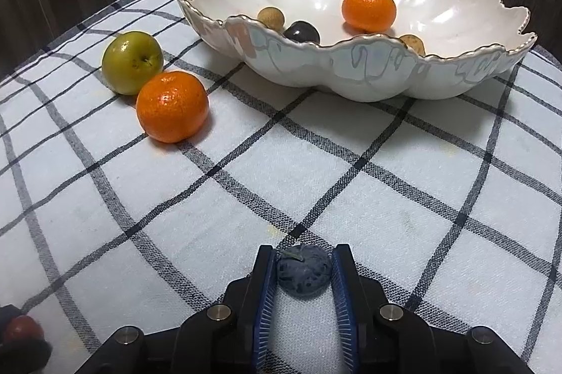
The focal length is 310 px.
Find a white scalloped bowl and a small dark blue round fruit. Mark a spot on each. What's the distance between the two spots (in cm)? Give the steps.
White scalloped bowl: at (365, 67), depth ~ 13.5 cm
Small dark blue round fruit: at (303, 271), depth ~ 11.6 cm
Offset in the image plane ~ 9.1 cm
Depth offset = 13.5 - 11.6 = 1.9 cm
Total distance = sqrt(offset in the image plane**2 + depth offset**2) = sqrt(9.1**2 + 1.9**2) = 9.3 cm
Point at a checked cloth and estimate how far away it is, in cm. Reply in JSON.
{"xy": [400, 187], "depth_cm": 15.6}
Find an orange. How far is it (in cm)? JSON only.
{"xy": [172, 106], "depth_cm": 15.6}
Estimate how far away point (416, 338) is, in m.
0.067
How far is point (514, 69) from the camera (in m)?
0.237
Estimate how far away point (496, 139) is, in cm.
17.8
